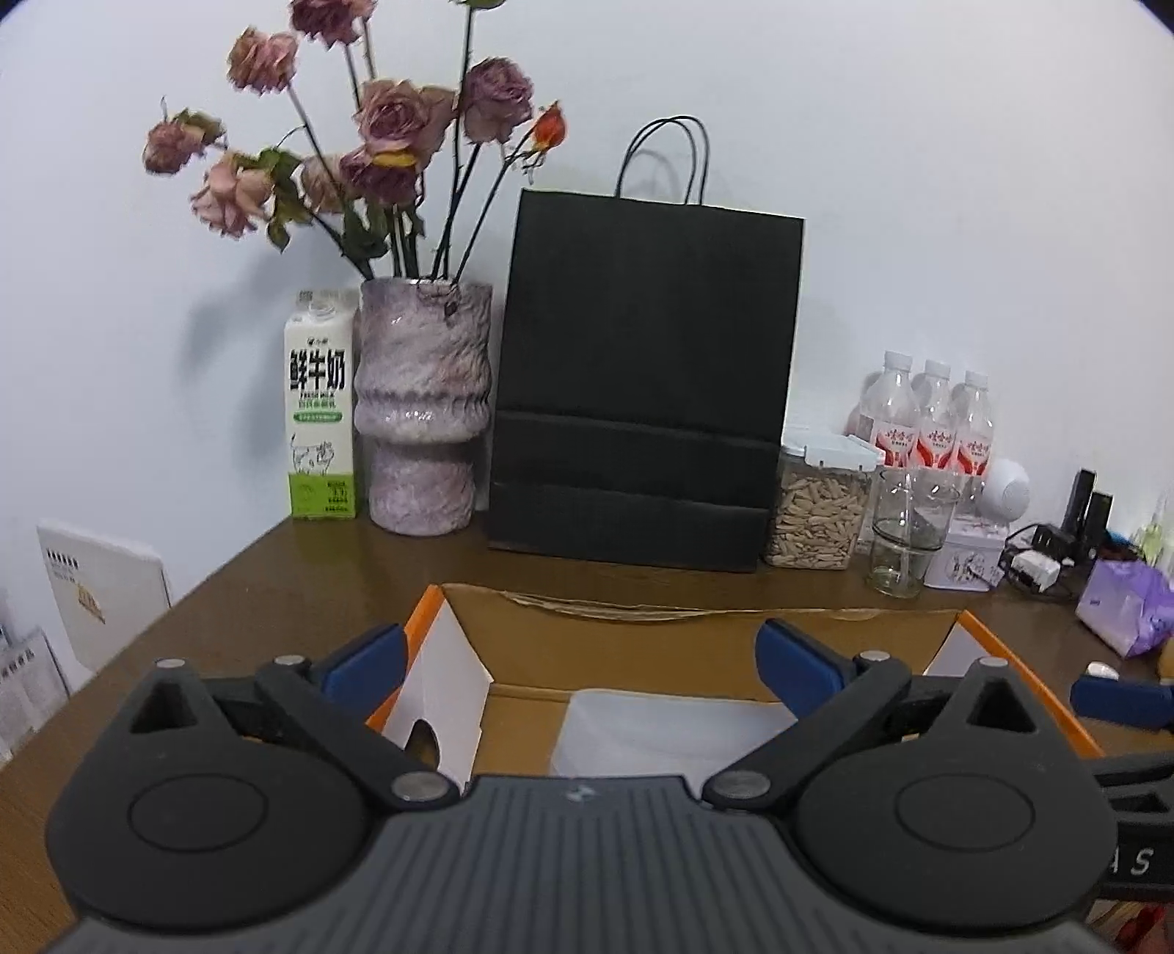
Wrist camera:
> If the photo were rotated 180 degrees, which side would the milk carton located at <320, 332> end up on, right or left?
right
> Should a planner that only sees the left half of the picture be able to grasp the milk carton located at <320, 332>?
yes
